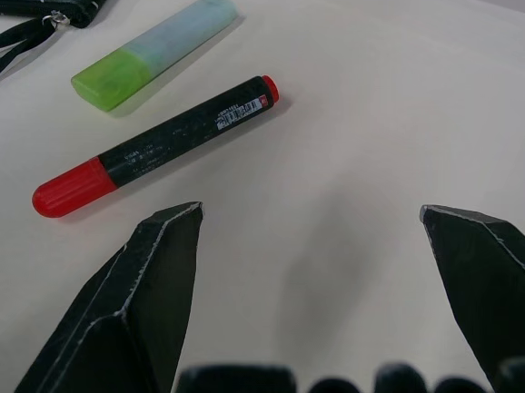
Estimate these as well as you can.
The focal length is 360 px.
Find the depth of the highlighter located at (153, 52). approximately 0.223 metres
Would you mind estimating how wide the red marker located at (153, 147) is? approximately 0.018 metres
